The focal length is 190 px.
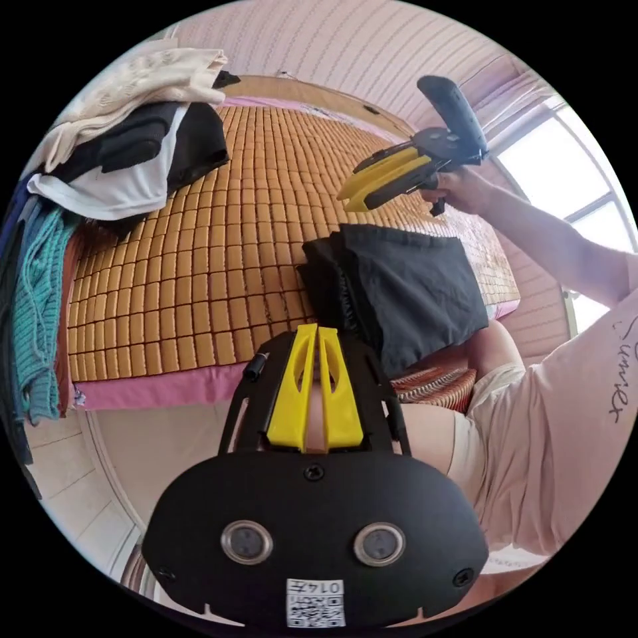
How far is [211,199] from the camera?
0.880 ft

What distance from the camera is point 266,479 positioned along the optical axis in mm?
42

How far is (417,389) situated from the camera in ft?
1.518

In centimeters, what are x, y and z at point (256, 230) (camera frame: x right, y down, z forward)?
(-11.6, -16.5, 29.0)

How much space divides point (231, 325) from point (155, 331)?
0.119m

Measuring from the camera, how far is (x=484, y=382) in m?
0.416

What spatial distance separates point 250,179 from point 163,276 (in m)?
0.267

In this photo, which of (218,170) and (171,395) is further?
(218,170)

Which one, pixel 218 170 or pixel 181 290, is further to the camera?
pixel 218 170

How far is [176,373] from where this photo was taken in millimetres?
208

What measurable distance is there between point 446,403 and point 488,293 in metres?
0.584

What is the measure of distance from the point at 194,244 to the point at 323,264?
21.6 cm

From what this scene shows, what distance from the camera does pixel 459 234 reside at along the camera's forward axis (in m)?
0.630

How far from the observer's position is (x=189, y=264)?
0.239m

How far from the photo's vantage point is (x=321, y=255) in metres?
0.271

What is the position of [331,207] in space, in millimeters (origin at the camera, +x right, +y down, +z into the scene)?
(20, -256, 362)

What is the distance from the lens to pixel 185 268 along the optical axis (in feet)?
0.773

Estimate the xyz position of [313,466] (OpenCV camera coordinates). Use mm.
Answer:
(-3, 43, 47)

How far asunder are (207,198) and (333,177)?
319 mm

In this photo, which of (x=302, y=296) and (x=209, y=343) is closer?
(x=209, y=343)

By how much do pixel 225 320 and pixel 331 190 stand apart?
1.238ft
